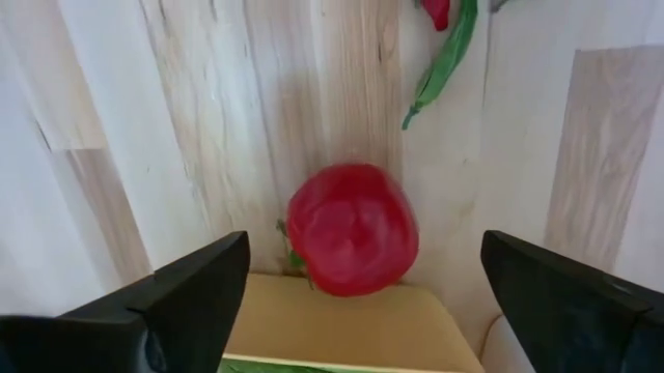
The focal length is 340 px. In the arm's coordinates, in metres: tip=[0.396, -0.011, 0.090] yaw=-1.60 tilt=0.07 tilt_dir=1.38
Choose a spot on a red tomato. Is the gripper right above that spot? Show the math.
Red tomato: pixel (351, 227)
Where the gripper would land: (365, 198)
Gap right in the image ~ -0.006 m
Gap up in the image ~ -0.013 m
Image right, in the arm's axes = (cos(yaw), sin(yaw)) = (cos(-1.60), sin(-1.60)) = (-0.029, -1.000)
Image up, in the arm's axes = (-sin(yaw), cos(yaw)) = (1.000, -0.029)
Move = gap right * image right + gap up * image up = -0.006 * (-0.029, -1.000) + (-0.013) * (1.000, -0.029) = (-0.013, 0.006) m
Target = tip + move = (0.396, -0.011) + (-0.013, 0.006) = (0.383, -0.005) m
Length of the move = sqrt((-0.013)**2 + 0.006**2) = 0.014 m
Lined up (within 0.02 m)? 0.014 < 0.02, so yes
